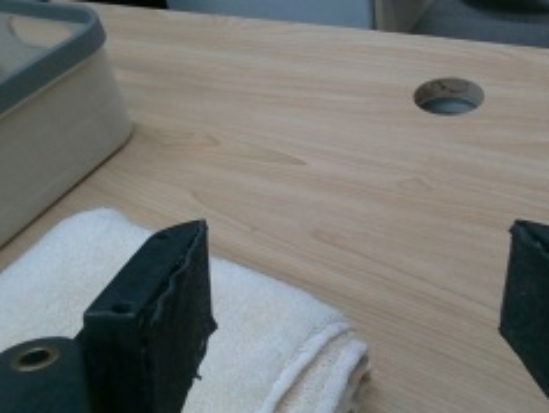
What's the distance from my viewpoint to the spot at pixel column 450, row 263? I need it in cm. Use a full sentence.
The spot at pixel column 450, row 263 has a depth from the camera of 24.8 centimeters.
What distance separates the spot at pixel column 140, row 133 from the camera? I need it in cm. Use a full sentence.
The spot at pixel column 140, row 133 sits 39.5 centimeters from the camera.
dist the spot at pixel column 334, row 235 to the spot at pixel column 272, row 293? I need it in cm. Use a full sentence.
The 3D distance between the spot at pixel column 334, row 235 and the spot at pixel column 272, row 293 comes to 9.7 centimeters.
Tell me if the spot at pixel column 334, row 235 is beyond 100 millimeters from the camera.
yes
